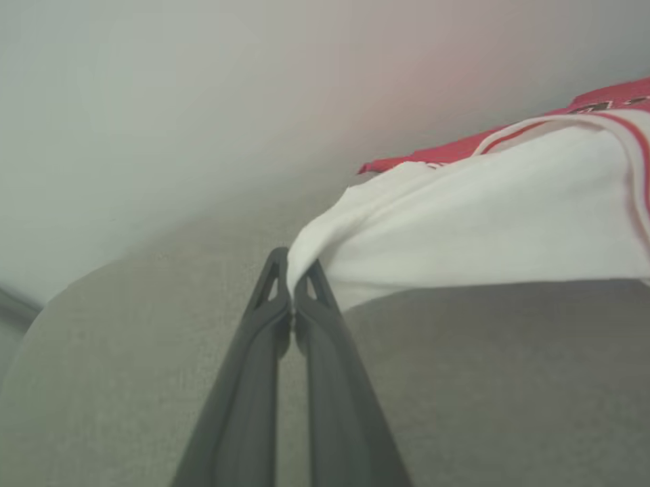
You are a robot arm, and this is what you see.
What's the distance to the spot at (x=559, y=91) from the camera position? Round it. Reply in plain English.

From the viewpoint of this photo, the spot at (x=559, y=91) is 50 centimetres away.

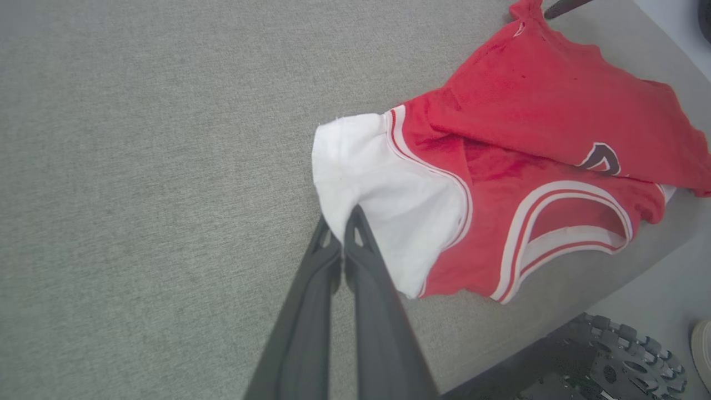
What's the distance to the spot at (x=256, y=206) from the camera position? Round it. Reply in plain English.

From the viewpoint of this photo, the spot at (x=256, y=206) is 19 centimetres away.

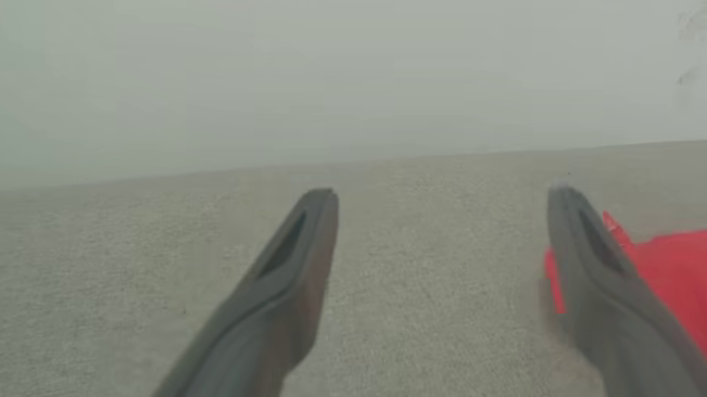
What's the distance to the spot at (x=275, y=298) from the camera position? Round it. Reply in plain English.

From the viewpoint of this photo, the spot at (x=275, y=298) is 8 centimetres away.

